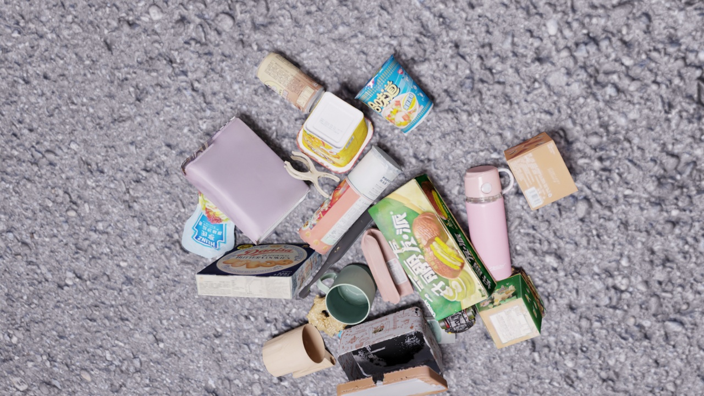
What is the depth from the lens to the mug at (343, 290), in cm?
96.6
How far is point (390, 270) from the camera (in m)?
0.922
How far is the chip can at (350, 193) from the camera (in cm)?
92.4
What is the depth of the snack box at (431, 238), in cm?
89.5
